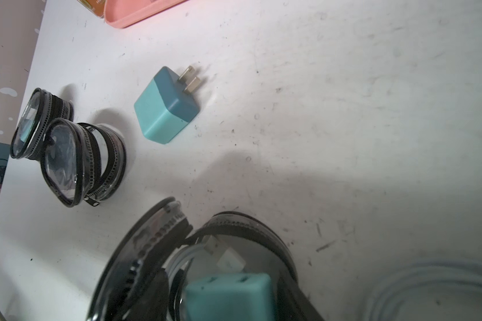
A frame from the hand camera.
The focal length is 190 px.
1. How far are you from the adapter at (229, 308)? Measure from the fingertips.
1.4 cm
